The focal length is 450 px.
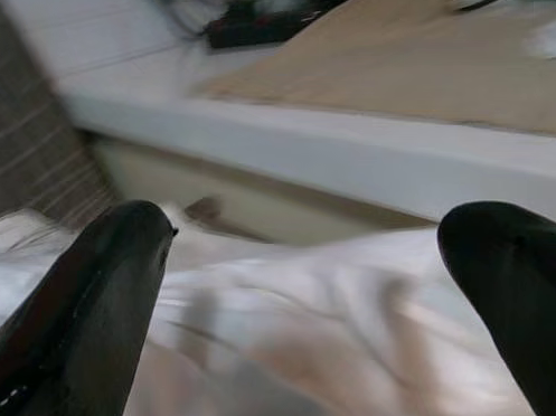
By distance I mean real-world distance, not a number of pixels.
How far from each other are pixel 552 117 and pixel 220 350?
0.191 m

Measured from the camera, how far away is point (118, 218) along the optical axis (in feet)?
0.284

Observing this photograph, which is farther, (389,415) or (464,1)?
(464,1)

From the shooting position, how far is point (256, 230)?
0.341 m

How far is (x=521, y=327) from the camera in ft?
0.263

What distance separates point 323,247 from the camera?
8.43 inches

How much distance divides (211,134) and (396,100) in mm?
124

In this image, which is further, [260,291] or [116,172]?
[116,172]

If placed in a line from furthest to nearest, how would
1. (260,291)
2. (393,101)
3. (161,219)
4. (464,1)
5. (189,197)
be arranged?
(464,1), (189,197), (393,101), (260,291), (161,219)

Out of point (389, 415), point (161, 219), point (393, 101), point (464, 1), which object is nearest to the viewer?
point (161, 219)

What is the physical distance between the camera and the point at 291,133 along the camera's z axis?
0.262 m

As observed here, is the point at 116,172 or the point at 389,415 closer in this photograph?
the point at 389,415

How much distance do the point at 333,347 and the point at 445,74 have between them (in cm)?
21.1

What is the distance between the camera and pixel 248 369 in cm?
17.0

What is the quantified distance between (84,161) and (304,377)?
350mm

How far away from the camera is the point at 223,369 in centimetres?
17.2

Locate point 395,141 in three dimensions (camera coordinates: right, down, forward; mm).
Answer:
(59, -34, 227)

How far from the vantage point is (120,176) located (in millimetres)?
448

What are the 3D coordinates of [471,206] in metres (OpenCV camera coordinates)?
(0.042, 0.000, 0.098)

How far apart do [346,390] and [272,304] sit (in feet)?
0.157

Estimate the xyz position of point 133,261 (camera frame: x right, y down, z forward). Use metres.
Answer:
(-0.026, 0.010, 0.082)

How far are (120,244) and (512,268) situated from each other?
69 millimetres

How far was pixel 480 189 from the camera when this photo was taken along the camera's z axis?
200 mm
